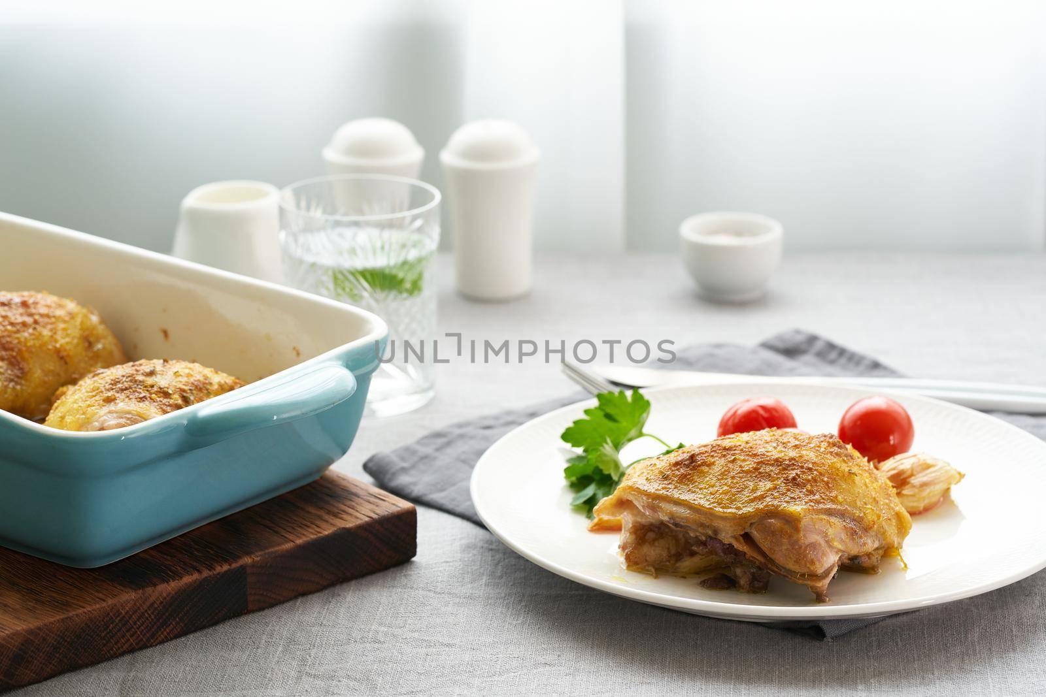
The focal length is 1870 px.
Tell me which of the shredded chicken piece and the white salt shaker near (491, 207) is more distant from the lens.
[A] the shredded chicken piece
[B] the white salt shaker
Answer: [B]
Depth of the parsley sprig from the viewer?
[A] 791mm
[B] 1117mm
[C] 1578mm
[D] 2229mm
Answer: [A]
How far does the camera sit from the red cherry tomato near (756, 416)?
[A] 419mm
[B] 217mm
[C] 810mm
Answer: [C]
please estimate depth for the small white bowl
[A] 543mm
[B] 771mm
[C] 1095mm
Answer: [C]
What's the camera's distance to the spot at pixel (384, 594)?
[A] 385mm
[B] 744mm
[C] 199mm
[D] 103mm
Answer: [B]
